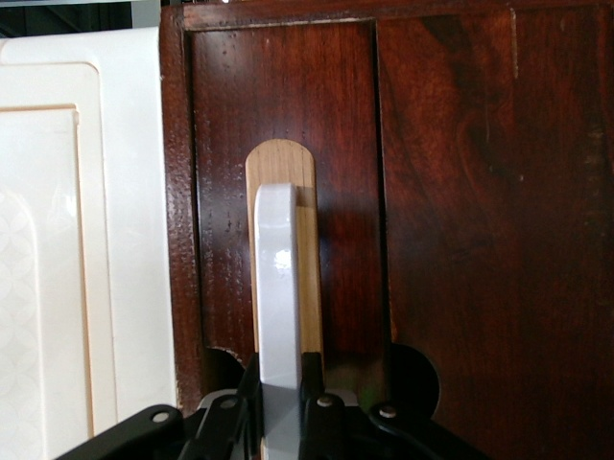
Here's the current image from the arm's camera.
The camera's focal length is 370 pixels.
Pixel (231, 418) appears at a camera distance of 4.2 in.
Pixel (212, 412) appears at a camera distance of 4.3 in.
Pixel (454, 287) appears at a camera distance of 6.2 in.
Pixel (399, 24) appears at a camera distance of 6.1 in.
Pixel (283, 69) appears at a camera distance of 6.2 in.
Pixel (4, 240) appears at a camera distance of 6.7 in.
